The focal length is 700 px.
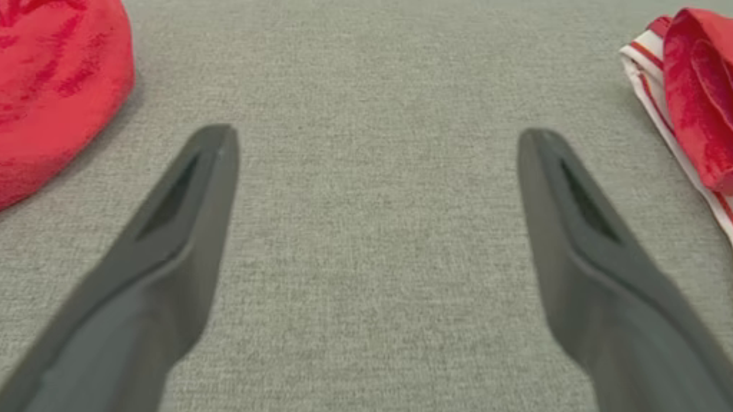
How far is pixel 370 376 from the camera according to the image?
23.1 centimetres

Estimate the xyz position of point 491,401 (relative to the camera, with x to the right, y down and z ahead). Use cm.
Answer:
(3.9, 5.9, 22.6)

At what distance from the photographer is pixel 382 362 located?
0.769 ft

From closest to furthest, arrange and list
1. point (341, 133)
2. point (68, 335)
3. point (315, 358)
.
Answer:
point (68, 335) → point (315, 358) → point (341, 133)

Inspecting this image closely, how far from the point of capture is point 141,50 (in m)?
0.382

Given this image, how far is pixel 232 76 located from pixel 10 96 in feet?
0.356

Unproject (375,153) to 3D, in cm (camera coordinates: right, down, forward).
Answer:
(0.5, -2.4, 30.9)

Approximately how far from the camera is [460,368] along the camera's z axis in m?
0.234

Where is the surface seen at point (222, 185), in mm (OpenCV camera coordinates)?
(-19, -3, 95)

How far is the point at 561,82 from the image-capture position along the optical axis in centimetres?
35.9

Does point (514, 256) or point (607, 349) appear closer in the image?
point (607, 349)

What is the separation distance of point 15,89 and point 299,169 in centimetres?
12.6

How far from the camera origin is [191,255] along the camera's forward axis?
0.272 feet

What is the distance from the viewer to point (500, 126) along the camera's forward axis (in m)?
0.328

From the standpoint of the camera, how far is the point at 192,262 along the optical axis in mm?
83

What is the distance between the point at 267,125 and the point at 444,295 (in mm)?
123

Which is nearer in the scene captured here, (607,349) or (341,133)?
(607,349)

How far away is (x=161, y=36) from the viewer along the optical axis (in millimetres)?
398

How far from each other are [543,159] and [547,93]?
262mm

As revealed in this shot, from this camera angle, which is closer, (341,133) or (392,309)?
(392,309)

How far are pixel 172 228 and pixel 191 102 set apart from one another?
269 millimetres

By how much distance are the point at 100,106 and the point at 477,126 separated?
172 millimetres

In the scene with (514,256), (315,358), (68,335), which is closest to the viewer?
(68,335)
